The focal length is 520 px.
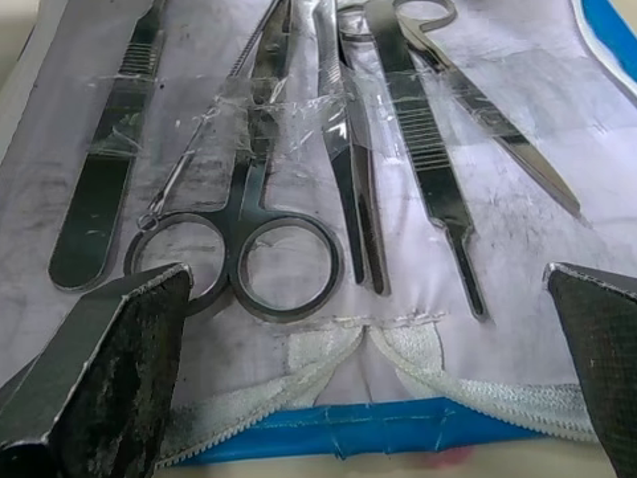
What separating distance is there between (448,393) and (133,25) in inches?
5.21

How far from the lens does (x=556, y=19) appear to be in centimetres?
16.0

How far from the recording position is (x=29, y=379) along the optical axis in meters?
0.060

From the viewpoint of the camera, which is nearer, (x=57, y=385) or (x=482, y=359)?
(x=57, y=385)

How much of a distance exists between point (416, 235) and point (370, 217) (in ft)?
0.034

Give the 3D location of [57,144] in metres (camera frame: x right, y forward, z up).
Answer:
(-0.060, 0.121, 0.022)

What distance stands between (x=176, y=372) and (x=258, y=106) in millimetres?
71

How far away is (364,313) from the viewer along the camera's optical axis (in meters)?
0.099

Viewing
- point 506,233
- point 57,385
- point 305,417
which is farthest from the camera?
point 506,233

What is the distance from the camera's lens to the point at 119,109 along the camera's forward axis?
13.0cm

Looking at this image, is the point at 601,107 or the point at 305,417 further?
the point at 601,107

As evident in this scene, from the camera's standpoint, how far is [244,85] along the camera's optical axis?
137 mm

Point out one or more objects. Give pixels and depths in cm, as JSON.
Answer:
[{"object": "instruments", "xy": [253, 186], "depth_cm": 11.7}]

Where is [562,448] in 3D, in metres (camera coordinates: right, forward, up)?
(0.039, 0.083, -0.034)

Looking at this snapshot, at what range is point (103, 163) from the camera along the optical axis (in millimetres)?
120

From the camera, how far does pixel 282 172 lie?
0.393 feet

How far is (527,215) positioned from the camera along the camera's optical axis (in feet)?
0.372
